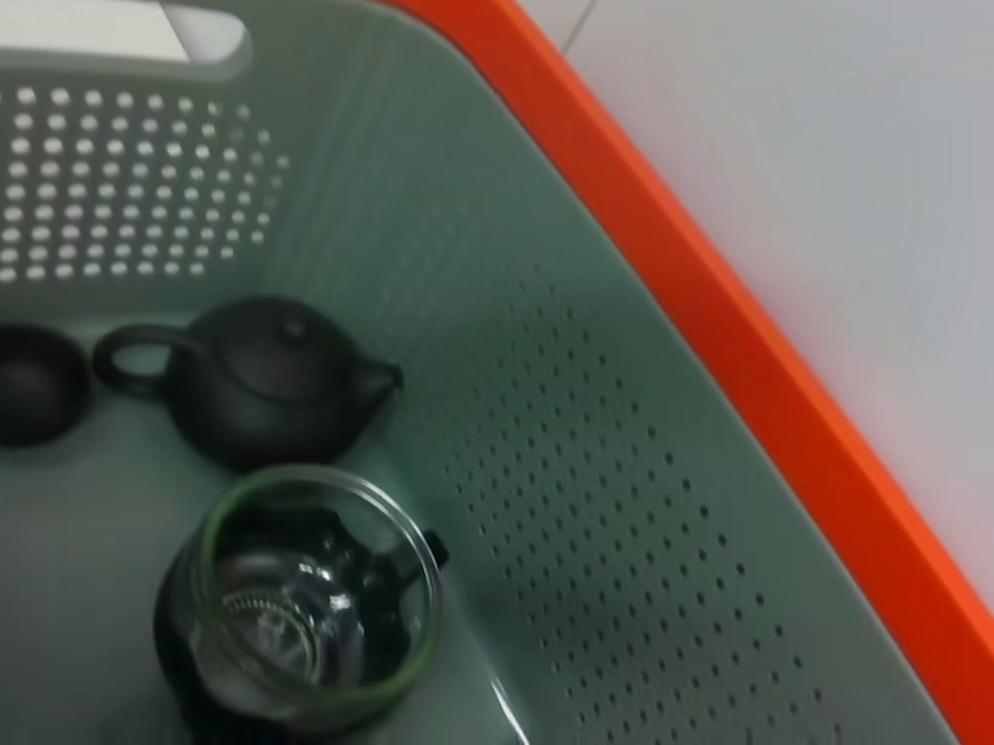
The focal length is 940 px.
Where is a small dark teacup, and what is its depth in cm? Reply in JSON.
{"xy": [34, 384], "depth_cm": 34.9}
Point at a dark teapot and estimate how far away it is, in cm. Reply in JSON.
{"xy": [257, 381], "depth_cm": 35.8}
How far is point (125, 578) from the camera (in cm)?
33.8
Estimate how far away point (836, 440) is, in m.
0.257
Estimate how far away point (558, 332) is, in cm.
32.5
